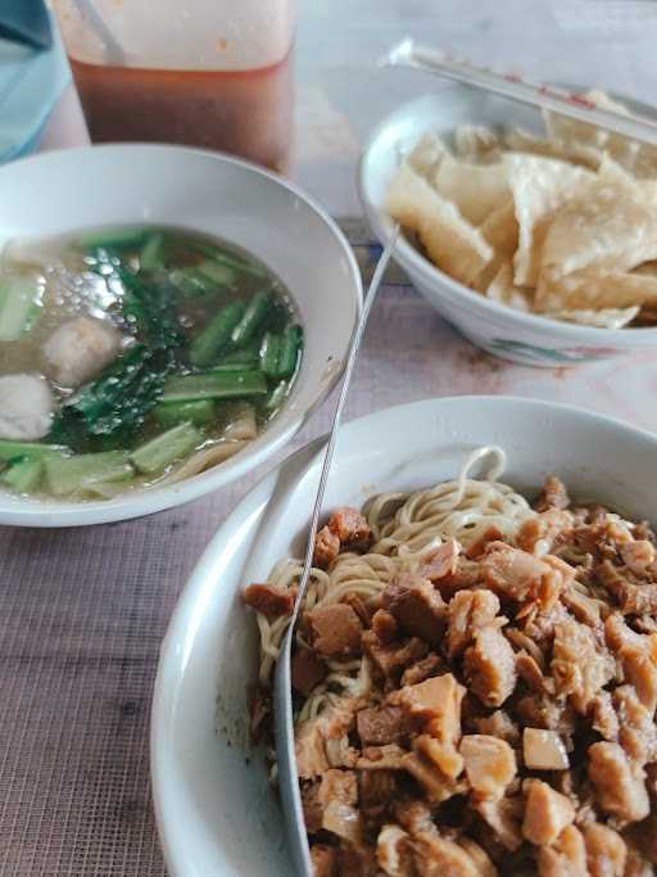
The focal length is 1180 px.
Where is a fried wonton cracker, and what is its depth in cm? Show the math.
Pixel: (539, 204)
Endpoints: (521, 285), (548, 158)
Span in pixels = sqrt((548 - 521)^2 + (285 - 158)^2) = 130 px
Physical span ≈ 5.1 cm
Distance = focal length * physical span / span in pixels = 1180 * 5.1 / 130 = 46.3 cm
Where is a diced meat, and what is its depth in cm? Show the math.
Pixel: (579, 664)
Endpoints: (571, 620), (585, 712)
Span in pixels = sqrt((585 - 571)^2 + (712 - 620)^2) = 93 px
Physical span ≈ 2.7 cm
Distance = focal length * physical span / span in pixels = 1180 * 2.7 / 93 = 34.3 cm
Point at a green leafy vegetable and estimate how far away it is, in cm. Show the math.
Pixel: (114, 398)
Endpoints: (51, 441), (170, 356)
Span in pixels = sqrt((170 - 51)^2 + (441 - 356)^2) = 146 px
Physical span ≈ 5.3 cm
Distance = focal length * physical span / span in pixels = 1180 * 5.3 / 146 = 42.8 cm
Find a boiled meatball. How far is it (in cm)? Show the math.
Pixel: (80, 351)
Endpoints: (48, 374), (113, 328)
Span in pixels = sqrt((113 - 48)^2 + (374 - 328)^2) = 80 px
Physical span ≈ 3.0 cm
Distance = focal length * physical span / span in pixels = 1180 * 3.0 / 80 = 44.2 cm
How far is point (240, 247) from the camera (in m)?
0.491
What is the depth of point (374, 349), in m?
0.484
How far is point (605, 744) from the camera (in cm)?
32.9
